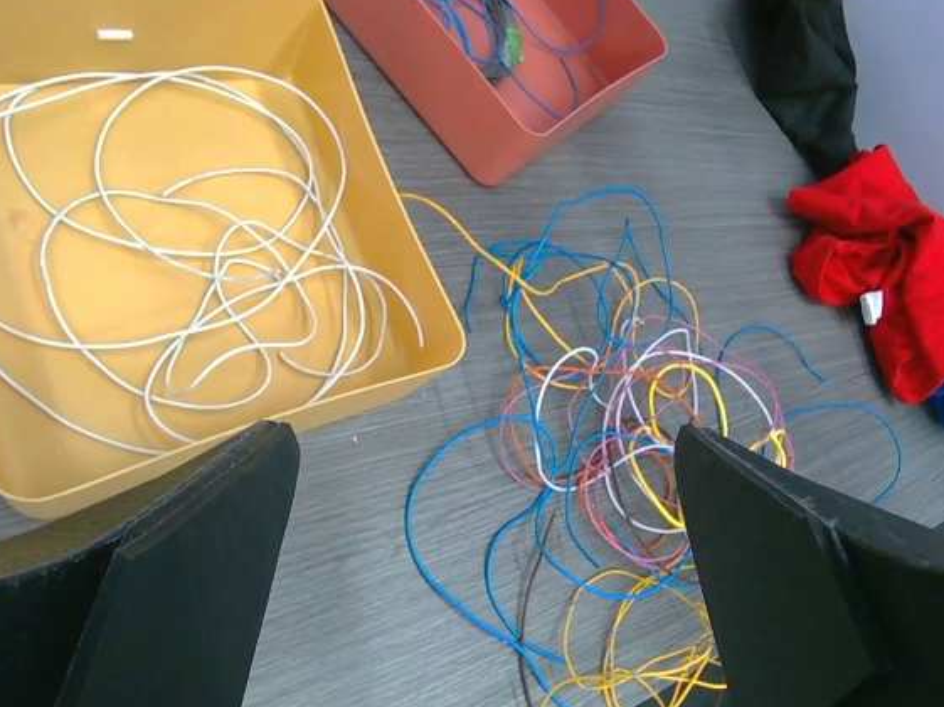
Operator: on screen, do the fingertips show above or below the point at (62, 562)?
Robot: The fingertips appear above the point at (62, 562) in the image.
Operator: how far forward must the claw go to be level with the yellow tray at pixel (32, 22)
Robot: Approximately 19.6 centimetres.
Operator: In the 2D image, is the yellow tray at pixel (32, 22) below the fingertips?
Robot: No.
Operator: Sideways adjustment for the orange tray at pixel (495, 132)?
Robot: Estimate: 0.3 centimetres to the right.
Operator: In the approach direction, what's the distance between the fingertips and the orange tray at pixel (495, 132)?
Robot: About 26.0 centimetres along the axis.
